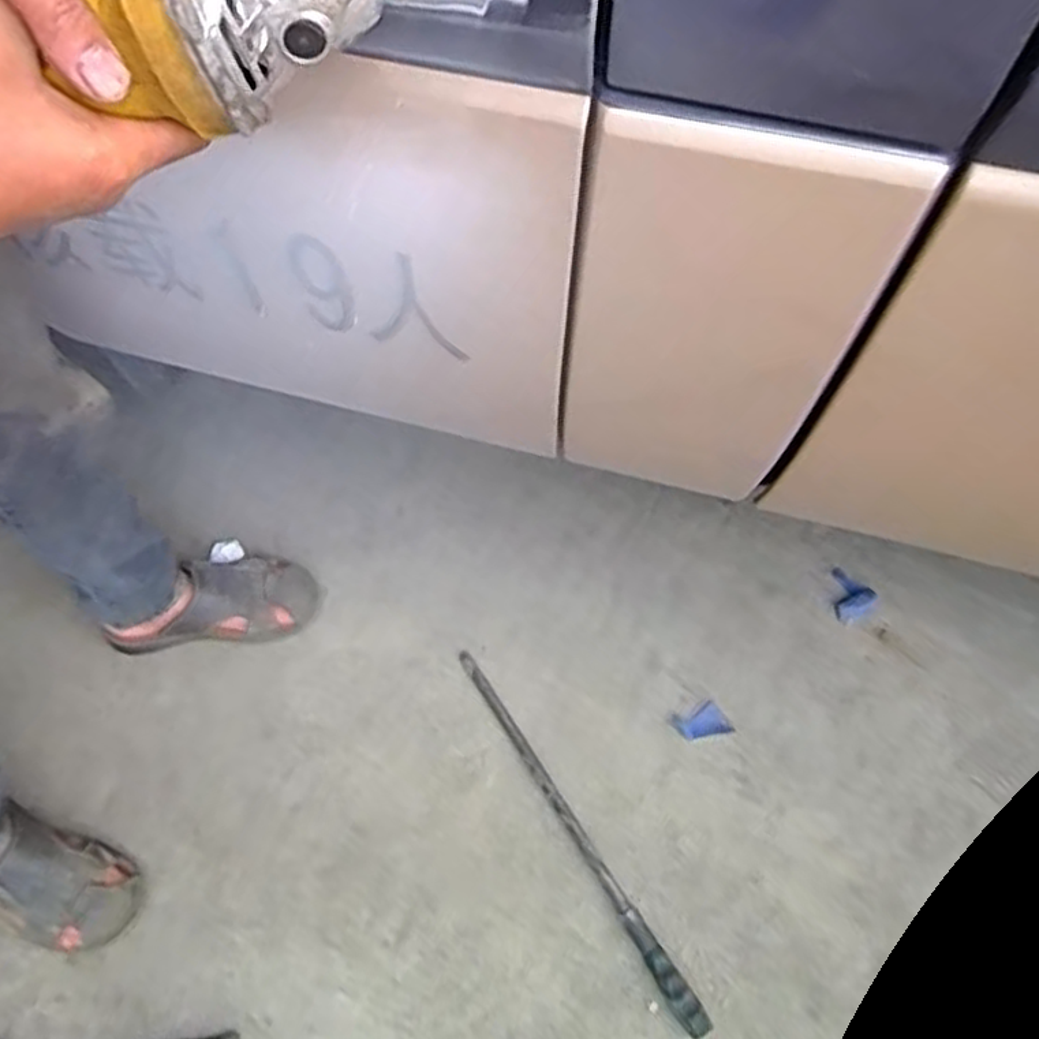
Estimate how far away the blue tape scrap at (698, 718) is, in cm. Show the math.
Edges: (679, 735), (724, 714)
Real span ~ 5.6 cm
Span in the image = sqrt((724 - 679)**2 + (735 - 714)**2) = 50 px
Focal length ~ 870 px
Depth = focal length * real span / span in the image = 870 * 5.6 / 50 = 97.4 cm
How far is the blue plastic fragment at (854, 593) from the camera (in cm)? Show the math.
Edges: (841, 569), (841, 624)
Real span ~ 6.5 cm
Span in the image = 624 - 569 = 55 px
Depth = focal length * real span / span in the image = 870 * 6.5 / 55 = 102.8 cm
